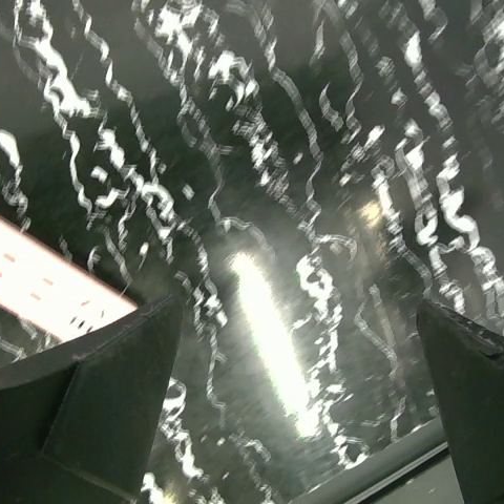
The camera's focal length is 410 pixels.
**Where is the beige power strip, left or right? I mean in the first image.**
left

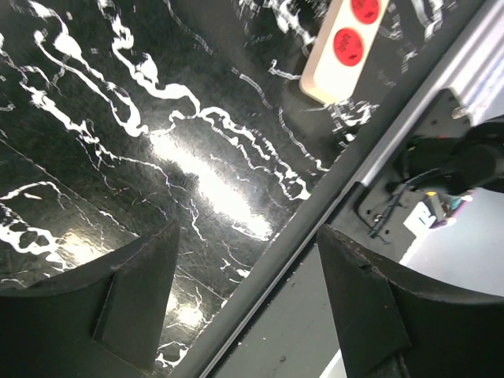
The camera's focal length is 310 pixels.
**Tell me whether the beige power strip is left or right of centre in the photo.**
right

